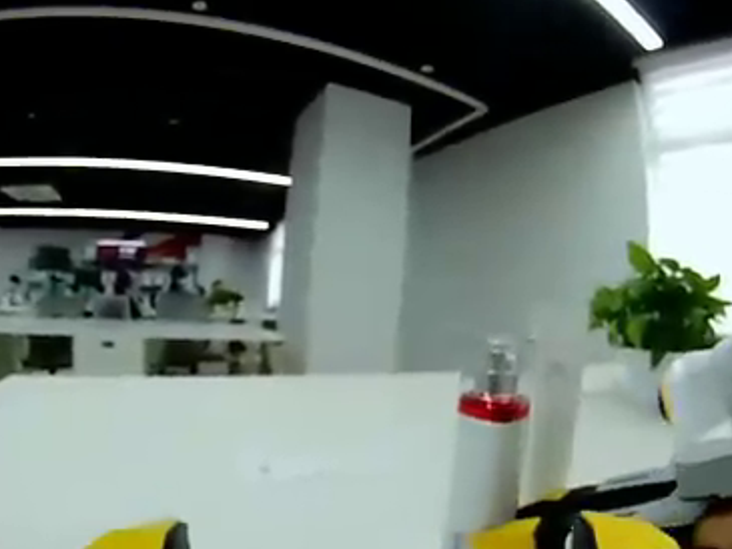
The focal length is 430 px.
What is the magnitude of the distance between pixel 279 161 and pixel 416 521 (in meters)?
4.508

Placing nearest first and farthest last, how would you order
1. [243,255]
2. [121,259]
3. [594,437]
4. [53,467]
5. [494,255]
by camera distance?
[53,467] → [594,437] → [494,255] → [121,259] → [243,255]

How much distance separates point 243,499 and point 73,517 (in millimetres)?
156

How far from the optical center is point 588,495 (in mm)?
207

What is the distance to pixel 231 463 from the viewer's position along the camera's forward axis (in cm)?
41.4

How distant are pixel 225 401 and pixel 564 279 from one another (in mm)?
2489

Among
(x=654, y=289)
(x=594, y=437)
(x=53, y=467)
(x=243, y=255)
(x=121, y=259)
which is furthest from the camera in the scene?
(x=243, y=255)

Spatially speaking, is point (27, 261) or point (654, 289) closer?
point (654, 289)

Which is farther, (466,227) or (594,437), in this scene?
(466,227)

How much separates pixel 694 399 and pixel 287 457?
41.9 centimetres

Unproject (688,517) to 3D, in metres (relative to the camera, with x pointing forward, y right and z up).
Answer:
(0.136, 0.159, -0.112)

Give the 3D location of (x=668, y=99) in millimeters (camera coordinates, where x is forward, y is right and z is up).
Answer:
(1973, 1834, 1158)

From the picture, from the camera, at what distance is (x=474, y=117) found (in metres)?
3.424

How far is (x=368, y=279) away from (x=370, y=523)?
263.8 cm

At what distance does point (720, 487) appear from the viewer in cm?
12.1

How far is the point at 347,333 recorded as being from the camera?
2.833 metres

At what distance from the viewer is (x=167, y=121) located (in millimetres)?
3497

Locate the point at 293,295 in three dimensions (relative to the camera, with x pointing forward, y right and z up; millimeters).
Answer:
(2970, -508, -144)

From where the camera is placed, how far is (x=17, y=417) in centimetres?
43.2

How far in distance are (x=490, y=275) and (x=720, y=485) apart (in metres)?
3.244

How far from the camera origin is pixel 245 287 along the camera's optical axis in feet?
16.693

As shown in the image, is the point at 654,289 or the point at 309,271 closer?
the point at 654,289

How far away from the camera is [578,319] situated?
0.948ft
